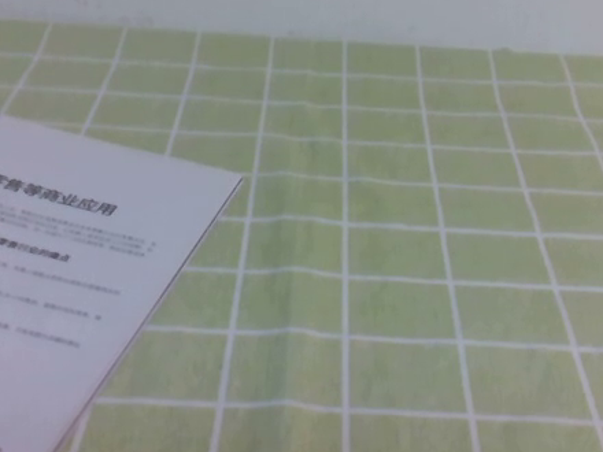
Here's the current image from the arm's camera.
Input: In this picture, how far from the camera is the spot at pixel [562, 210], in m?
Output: Approx. 0.42 metres
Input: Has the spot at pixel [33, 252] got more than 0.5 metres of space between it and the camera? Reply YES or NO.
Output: NO
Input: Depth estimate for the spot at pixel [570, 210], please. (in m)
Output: Approx. 0.43 metres
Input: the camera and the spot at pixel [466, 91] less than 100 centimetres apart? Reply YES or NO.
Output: YES
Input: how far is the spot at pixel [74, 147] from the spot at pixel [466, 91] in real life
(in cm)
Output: Approx. 24 centimetres
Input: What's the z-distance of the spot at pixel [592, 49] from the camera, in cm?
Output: Approx. 57 centimetres
